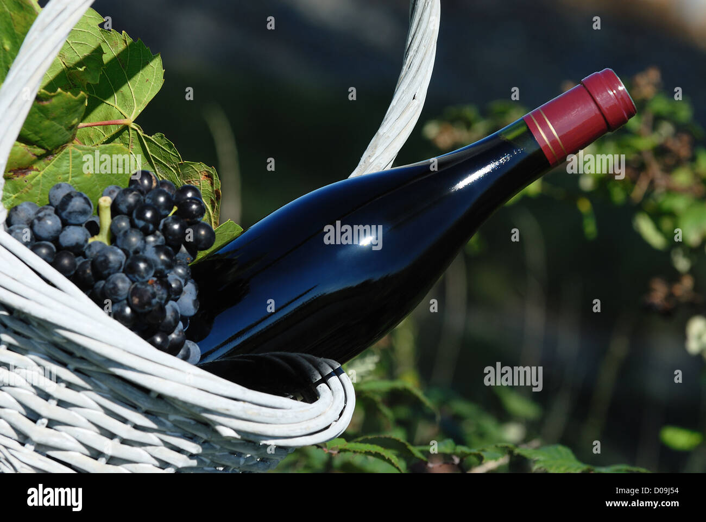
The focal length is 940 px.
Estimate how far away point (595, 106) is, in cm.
46.9
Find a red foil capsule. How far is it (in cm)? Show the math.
Position in the image: (580, 115)
Edge pixels: (538, 141), (624, 88)
Span in pixels = sqrt((624 - 538)^2 + (141 - 88)^2) = 101 px
True span ≈ 5.0 cm
Depth = focal length * true span / span in pixels = 940 * 5.0 / 101 = 46.5 cm
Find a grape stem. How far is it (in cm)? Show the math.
Position in the image: (105, 123)
Edge pixels: (78, 125), (131, 121)
Span in pixels = sqrt((131 - 78)^2 + (125 - 121)^2) = 53 px
True span ≈ 2.5 cm
Depth = focal length * true span / span in pixels = 940 * 2.5 / 53 = 44.3 cm
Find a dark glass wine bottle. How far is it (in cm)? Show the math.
Position in the image: (381, 238)
Edge pixels: (197, 341), (625, 93)
Span in pixels = sqrt((625 - 197)^2 + (341 - 93)^2) = 495 px
True span ≈ 25.8 cm
Depth = focal length * true span / span in pixels = 940 * 25.8 / 495 = 49.0 cm
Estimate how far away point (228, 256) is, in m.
0.487
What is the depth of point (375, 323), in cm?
50.4
